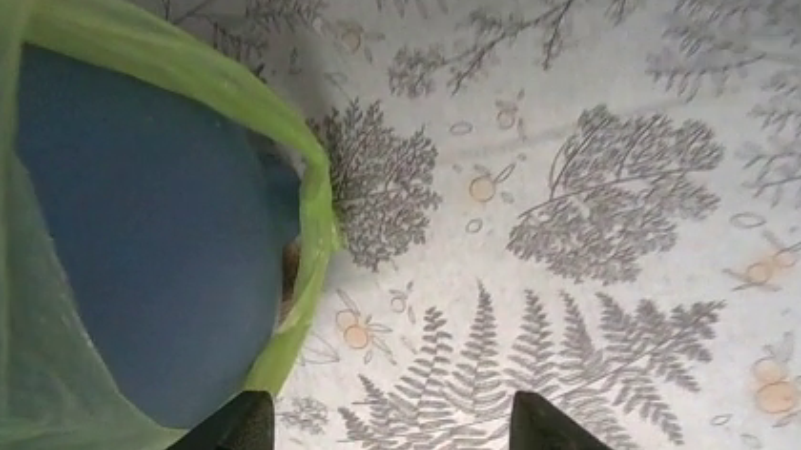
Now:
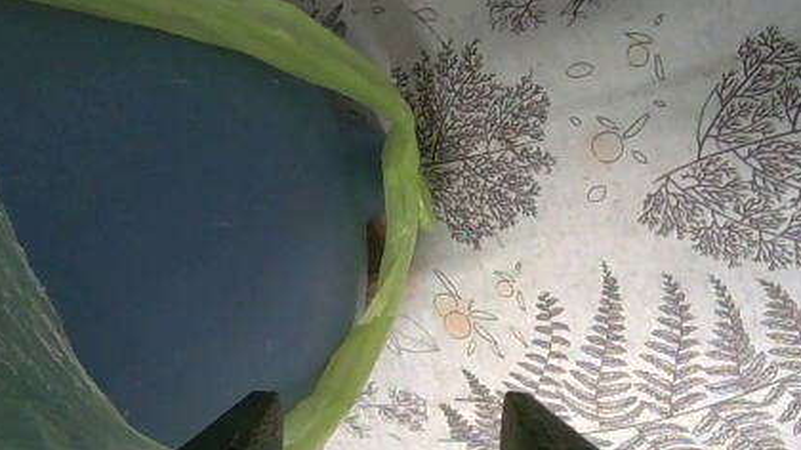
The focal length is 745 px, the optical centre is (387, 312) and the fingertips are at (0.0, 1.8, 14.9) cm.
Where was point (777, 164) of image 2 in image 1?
[607, 205]
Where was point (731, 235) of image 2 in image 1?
[575, 259]
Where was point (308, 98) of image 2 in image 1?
[239, 140]
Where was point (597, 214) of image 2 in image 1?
[474, 242]
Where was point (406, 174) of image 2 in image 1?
[321, 206]
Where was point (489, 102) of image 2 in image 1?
[387, 150]
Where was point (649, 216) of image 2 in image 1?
[514, 244]
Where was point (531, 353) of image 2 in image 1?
[419, 359]
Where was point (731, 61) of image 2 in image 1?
[573, 128]
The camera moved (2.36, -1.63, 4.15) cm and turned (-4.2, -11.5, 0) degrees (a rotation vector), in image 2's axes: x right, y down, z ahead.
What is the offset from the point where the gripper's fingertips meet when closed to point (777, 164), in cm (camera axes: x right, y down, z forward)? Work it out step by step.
Match in image 1: (607, 205)
Lens distortion: small
Corrected for the turn = (607, 205) rotated by (4.2, 11.5, 0) degrees = (787, 137)
Disparity in y = 137 - 164 = -27 px
Pixels from centre = 137 - 312 = -175 px
Depth = (focal length · move down - pixels from centre · move ahead) / disparity = (745 · (-1.63) - (-175) · 4.15) / (-27) = (-1214.35 - (-726.25)) / (-27) = -488.1 / (-27) = 18.1 cm
Right of the camera = (x - centre x) · depth / focal length = (777 - 387) · 18.1 / 745 = 9.5 cm
Down from the camera = (y - centre y) · depth / focal length = (164 - 312) · 18.1 / 745 = -3.6 cm
Offset = (right, down, depth) - fingertips = (9.5, -3.6, 18.1) - (0.0, 1.8, 14.9) = (9.5, -5.4, 3.2) cm
Is that point where the fingertips would close? no
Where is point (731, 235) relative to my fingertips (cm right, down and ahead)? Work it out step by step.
Match in image 1: (575, 259)
Lens distortion: small
Corrected for the turn = (575, 259) rotated by (4.2, 11.5, 0) degrees = (747, 197)
Disparity in y = 197 - 235 = -38 px
Pixels from centre = 197 - 312 = -115 px
Depth = (focal length · move down - pixels from centre · move ahead) / disparity = (745 · (-1.63) - (-115) · 4.15) / (-38) = (-1214.35 - (-477.25)) / (-38) = -737.1 / (-38) = 19.4 cm
Right of the camera = (x - centre x) · depth / focal length = (731 - 387) · 19.4 / 745 = 9.0 cm
Down from the camera = (y - centre y) · depth / focal length = (235 - 312) · 19.4 / 745 = -2.0 cm
Offset = (right, down, depth) - fingertips = (9.0, -2.0, 19.4) - (0.0, 1.8, 14.9) = (9.0, -3.8, 4.5) cm
Is that point where the fingertips would close? no
